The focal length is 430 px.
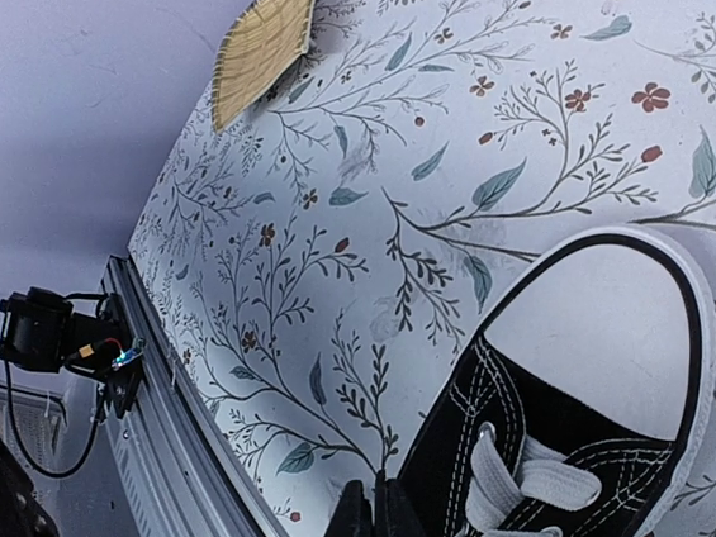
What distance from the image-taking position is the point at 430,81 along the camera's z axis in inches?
9.49

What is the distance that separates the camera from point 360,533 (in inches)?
2.72

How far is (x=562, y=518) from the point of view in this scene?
90 mm

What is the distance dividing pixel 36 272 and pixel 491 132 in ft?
2.272

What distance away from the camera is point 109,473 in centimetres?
40.1

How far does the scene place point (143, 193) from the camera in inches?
24.68

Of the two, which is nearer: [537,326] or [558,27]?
[537,326]

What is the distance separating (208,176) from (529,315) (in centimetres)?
37.8

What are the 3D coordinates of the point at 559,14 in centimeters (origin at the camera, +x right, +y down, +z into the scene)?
(10.9, -13.9, 19.0)

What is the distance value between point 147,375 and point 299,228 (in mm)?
239

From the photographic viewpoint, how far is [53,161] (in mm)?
522

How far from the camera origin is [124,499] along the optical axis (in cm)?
35.6

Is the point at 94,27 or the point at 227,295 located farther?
the point at 94,27

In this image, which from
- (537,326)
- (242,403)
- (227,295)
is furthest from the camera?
(227,295)

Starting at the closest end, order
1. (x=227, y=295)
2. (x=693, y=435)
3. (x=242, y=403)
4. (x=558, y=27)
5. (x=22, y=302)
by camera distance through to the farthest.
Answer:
(x=693, y=435) < (x=558, y=27) < (x=242, y=403) < (x=227, y=295) < (x=22, y=302)

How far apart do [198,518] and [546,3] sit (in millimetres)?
405

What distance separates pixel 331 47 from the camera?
13.36 inches

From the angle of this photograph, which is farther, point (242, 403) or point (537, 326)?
point (242, 403)

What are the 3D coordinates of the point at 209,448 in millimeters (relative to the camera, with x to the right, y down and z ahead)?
(-106, 128, 278)

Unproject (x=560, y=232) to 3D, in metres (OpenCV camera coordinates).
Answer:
(0.082, -0.015, 0.161)

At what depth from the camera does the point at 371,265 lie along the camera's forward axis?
0.227m

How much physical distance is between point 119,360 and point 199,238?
0.164 metres

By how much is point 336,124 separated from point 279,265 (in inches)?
4.16
